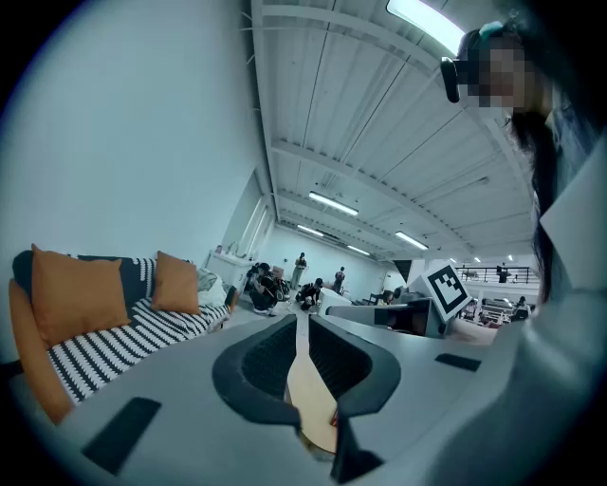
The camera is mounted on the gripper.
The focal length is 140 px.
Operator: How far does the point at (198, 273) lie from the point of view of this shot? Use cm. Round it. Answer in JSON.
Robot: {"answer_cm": 125}
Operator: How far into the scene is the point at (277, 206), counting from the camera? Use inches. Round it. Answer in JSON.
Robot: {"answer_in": 183}
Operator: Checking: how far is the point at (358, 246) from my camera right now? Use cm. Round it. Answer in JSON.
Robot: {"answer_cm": 485}
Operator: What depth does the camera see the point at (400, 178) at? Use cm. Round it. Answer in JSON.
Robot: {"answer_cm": 201}
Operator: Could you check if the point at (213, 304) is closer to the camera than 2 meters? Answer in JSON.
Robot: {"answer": true}
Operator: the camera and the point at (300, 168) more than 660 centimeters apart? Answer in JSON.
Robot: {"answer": false}
